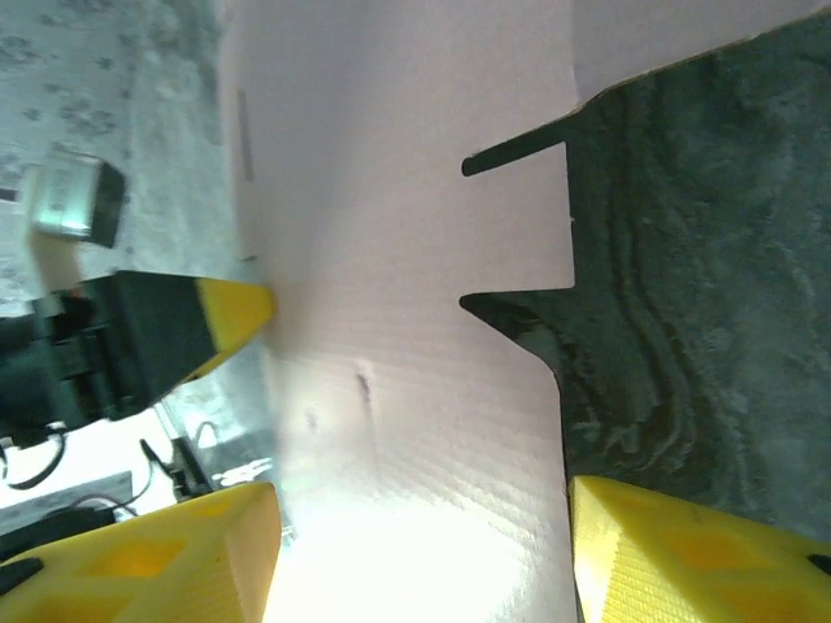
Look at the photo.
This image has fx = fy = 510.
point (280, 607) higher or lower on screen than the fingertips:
lower
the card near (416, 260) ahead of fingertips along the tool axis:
12.3 cm
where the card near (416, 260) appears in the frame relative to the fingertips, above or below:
above
